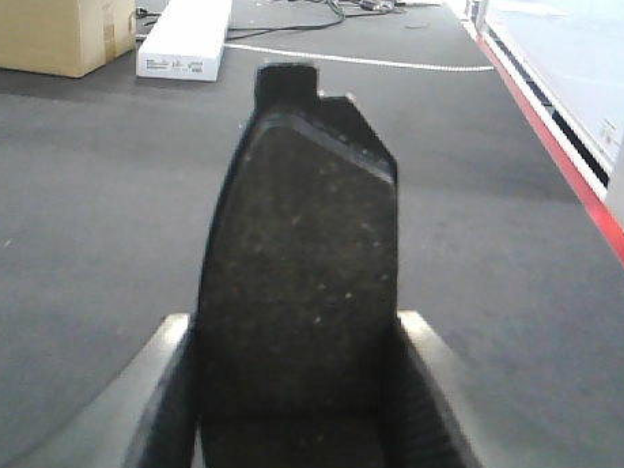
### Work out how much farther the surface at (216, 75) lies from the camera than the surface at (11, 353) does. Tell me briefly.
68.3 cm behind.

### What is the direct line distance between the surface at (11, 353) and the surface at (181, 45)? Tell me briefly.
It's about 79.8 cm.

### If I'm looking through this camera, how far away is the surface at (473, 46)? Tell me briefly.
About 157.7 cm from the camera.

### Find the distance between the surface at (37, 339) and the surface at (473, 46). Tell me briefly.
They're about 132.2 cm apart.

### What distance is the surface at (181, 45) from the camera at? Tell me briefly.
Around 117.5 cm.

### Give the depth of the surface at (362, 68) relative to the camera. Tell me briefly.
Maybe 132.5 cm.

